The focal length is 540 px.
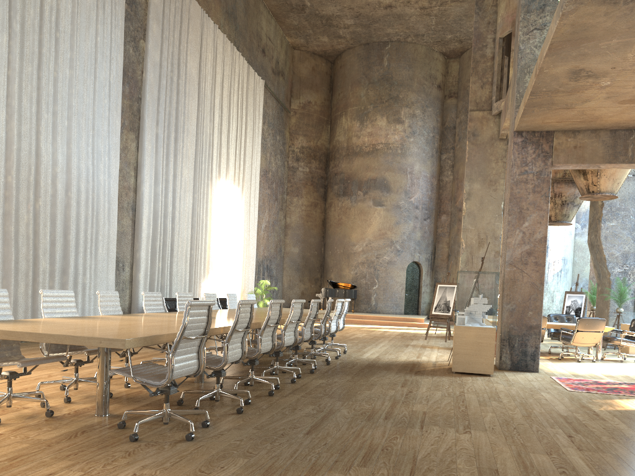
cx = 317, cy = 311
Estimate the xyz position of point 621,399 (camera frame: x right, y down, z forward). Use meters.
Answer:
(3.70, 1.07, 6.62)

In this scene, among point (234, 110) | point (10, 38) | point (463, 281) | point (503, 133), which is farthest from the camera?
point (463, 281)

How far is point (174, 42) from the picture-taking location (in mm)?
13473

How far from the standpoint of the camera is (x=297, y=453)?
3786 mm

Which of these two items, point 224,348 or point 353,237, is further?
point 353,237

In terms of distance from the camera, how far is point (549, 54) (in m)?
5.99

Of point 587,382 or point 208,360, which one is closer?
point 208,360

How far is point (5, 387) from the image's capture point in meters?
5.57

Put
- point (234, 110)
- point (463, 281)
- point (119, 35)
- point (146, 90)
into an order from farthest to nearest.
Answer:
point (463, 281), point (234, 110), point (146, 90), point (119, 35)

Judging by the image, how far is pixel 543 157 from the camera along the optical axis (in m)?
8.66

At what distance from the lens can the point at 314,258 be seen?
24618mm

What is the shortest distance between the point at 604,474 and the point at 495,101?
1381 cm

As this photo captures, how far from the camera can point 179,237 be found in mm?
14295

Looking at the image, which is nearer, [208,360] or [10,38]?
[208,360]

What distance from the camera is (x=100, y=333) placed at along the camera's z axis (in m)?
3.85

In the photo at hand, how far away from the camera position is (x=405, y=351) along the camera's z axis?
11.1 metres

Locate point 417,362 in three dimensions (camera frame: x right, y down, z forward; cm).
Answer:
(171, 87, 938)

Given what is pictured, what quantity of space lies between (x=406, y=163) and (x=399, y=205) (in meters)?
1.77

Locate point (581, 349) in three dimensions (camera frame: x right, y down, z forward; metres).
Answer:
(6.70, 0.95, 13.80)

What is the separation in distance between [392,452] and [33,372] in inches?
185

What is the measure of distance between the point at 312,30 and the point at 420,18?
14.0 feet

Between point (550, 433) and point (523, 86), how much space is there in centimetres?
626

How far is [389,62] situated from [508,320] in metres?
17.1
